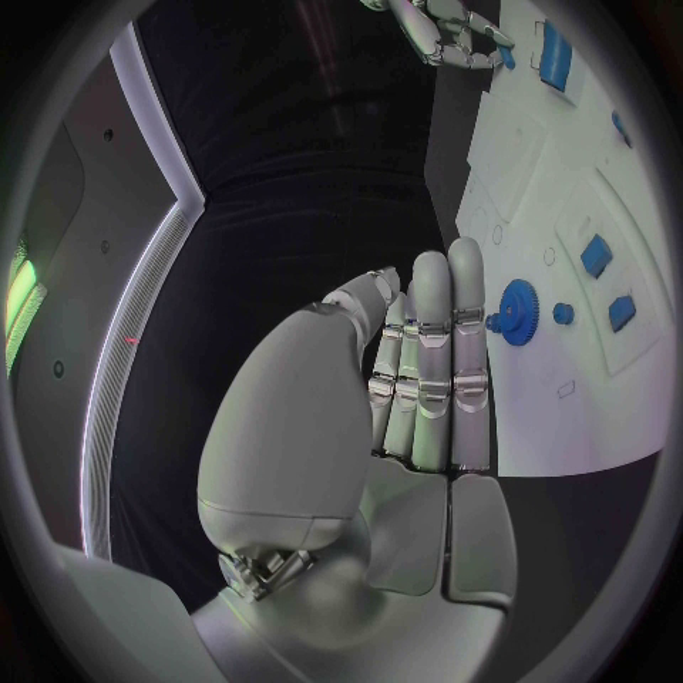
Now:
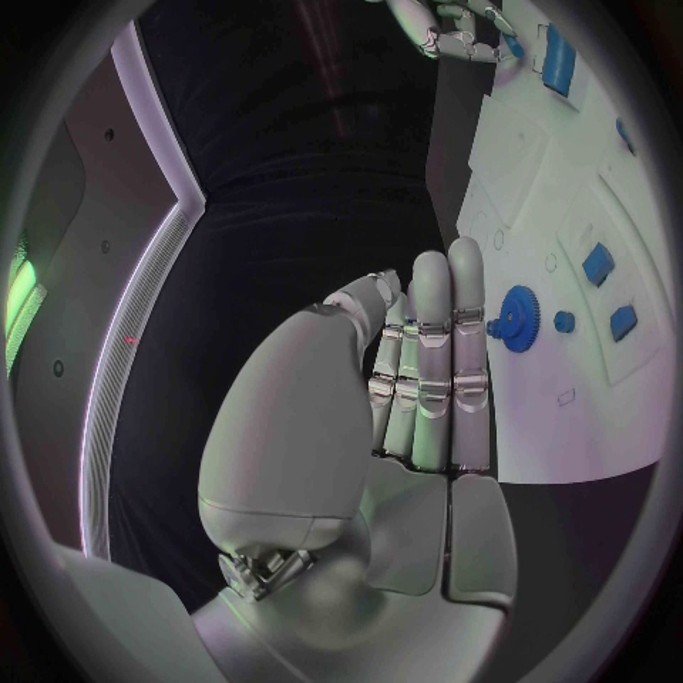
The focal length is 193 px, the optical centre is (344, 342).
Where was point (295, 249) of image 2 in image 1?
[294, 247]
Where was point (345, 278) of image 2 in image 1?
[344, 276]
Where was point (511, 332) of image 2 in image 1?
[510, 325]
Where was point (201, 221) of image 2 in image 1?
[200, 220]
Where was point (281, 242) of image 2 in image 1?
[280, 240]
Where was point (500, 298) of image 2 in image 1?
[499, 292]
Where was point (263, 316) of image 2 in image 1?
[263, 314]
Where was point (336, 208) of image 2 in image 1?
[335, 206]
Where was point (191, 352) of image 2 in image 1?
[191, 350]
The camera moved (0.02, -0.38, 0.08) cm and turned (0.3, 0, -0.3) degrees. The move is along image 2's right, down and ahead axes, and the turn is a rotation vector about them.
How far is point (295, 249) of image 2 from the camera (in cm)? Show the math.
Match in image 1: (294, 247)
Lens distortion: too large to triangulate
Depth by eye ≈ 89.3 cm
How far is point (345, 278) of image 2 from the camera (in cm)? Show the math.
Match in image 1: (344, 276)
Lens distortion: too large to triangulate
Depth by eye ≈ 80.7 cm
